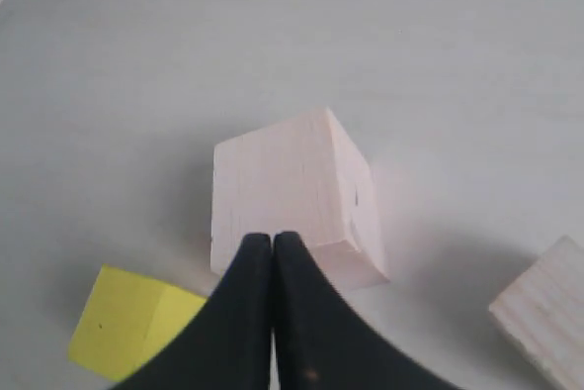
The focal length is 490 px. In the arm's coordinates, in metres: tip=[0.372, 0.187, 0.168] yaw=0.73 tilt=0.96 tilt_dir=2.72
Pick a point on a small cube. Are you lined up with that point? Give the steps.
Small cube: at (539, 311)
Where the gripper would land if lowered straight down: (441, 343)
Offset right in the image ≈ 0.053 m
Offset up in the image ≈ 0.006 m
Image right, in the arm's axes = (cos(yaw), sin(yaw)) = (cos(0.73), sin(0.73)) = (0.745, 0.667)
Image up, in the arm's axes = (-sin(yaw), cos(yaw)) = (-0.667, 0.745)
Move = offset right × image right + offset up × image up = 0.053 × (0.745, 0.667) + 0.006 × (-0.667, 0.745) = (0.035, 0.040) m
Target = tip + move = (0.372, 0.187) + (0.035, 0.040) = (0.407, 0.227) m
Length of the move = √(0.035² + 0.040²) = 0.053 m
Lined up (within 0.02 m)? 0.053 ≥ 0.02, so no
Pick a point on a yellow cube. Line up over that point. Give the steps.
Yellow cube: at (134, 313)
Where the gripper would land if lowered straight down: (441, 343)
Offset right in the image ≈ -0.172 m
Offset up in the image ≈ 0.018 m
Image right, in the arm's axes = (cos(yaw), sin(yaw)) = (cos(0.73), sin(0.73)) = (0.745, 0.667)
Image up, in the arm's axes = (-sin(yaw), cos(yaw)) = (-0.667, 0.745)
Move = offset right × image right + offset up × image up = -0.172 × (0.745, 0.667) + 0.018 × (-0.667, 0.745) = (-0.140, -0.101) m
Target = tip + move = (0.372, 0.187) + (-0.140, -0.101) = (0.232, 0.086) m
Length of the move = √((-0.140)² + (-0.101)²) = 0.173 m
Lined up before moving (within 0.02 m)? 0.173 ≥ 0.02, so no
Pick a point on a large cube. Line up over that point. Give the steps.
Large cube: at (294, 174)
Where the gripper would land if lowered straight down: (441, 343)
Offset right in the image ≈ -0.051 m
Offset up in the image ≈ 0.081 m
Image right, in the arm's axes = (cos(yaw), sin(yaw)) = (cos(0.73), sin(0.73)) = (0.745, 0.667)
Image up, in the arm's axes = (-sin(yaw), cos(yaw)) = (-0.667, 0.745)
Move = offset right × image right + offset up × image up = -0.051 × (0.745, 0.667) + 0.081 × (-0.667, 0.745) = (-0.092, 0.026) m
Target = tip + move = (0.372, 0.187) + (-0.092, 0.026) = (0.280, 0.213) m
Length of the move = √((-0.092)² + 0.026²) = 0.096 m
Lined up before moving (within 0.02 m)? 0.096 ≥ 0.02, so no
